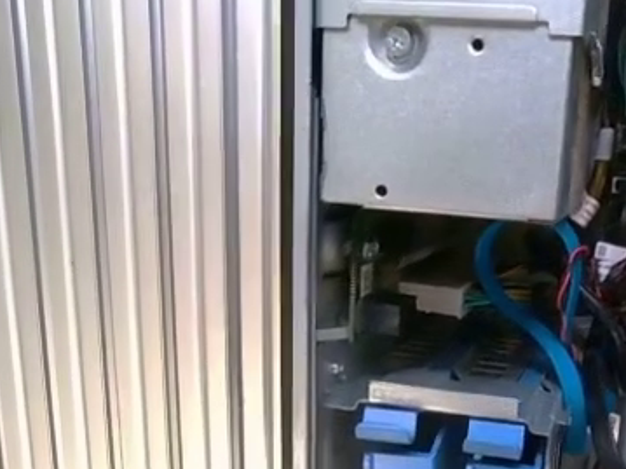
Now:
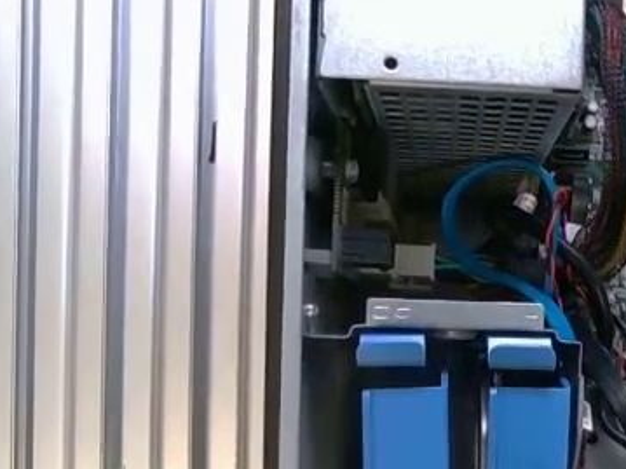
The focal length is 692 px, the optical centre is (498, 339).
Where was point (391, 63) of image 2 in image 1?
[381, 191]
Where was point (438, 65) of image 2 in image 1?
[426, 191]
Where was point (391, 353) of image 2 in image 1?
[383, 433]
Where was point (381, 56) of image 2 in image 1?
[373, 184]
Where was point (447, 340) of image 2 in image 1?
[439, 413]
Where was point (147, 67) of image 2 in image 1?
[251, 50]
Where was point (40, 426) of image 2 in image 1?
[182, 361]
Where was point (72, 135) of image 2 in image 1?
[193, 115]
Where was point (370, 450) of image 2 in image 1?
out of view
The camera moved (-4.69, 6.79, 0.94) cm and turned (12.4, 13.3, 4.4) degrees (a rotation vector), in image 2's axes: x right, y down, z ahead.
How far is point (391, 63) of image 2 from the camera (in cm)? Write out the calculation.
In image 1: (381, 191)
Lens distortion: small
With the camera's turn undone = (381, 191) rotated by (-12.4, -13.3, -4.4) degrees = (204, 355)
Disparity in y = 355 - 63 = 292 px
Pixels from centre = 355 - 339 = 16 px
Depth = (focal length * move down - pixels from centre * move ahead) / disparity = (692 * 6.79 - 16 * 0.94) / 292 = (4698.68 - 15.04) / 292 = 4683.64 / 292 = 16.0 cm
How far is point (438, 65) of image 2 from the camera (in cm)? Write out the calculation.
In image 1: (426, 191)
Lens distortion: small
With the camera's turn undone = (426, 191) rotated by (-12.4, -13.3, -4.4) degrees = (254, 352)
Disparity in y = 352 - 65 = 287 px
Pixels from centre = 352 - 339 = 13 px
Depth = (focal length * move down - pixels from centre * move ahead) / disparity = (692 * 6.79 - 13 * 0.94) / 287 = (4698.68 - 12.22) / 287 = 4686.46 / 287 = 16.3 cm
